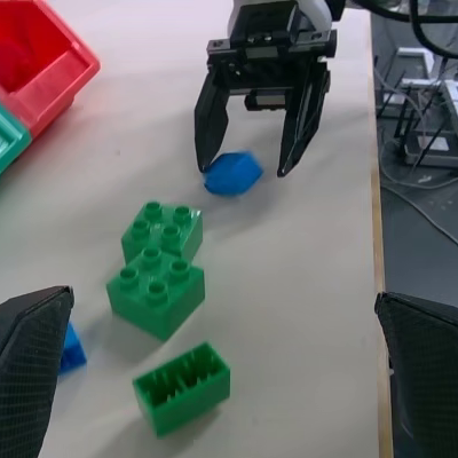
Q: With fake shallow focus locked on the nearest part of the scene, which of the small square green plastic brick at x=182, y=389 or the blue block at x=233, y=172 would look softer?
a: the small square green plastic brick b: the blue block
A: b
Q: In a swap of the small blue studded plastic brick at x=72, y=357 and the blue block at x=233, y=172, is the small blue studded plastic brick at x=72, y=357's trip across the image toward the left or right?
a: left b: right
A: b
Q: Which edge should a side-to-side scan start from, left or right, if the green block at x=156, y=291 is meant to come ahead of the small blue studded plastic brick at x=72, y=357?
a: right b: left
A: a
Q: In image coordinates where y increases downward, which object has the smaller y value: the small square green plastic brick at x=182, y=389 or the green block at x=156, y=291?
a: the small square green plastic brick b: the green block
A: b
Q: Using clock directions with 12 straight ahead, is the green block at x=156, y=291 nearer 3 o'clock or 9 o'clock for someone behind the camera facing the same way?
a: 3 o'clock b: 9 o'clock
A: b
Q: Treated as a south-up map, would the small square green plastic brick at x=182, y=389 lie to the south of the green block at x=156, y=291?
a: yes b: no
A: b
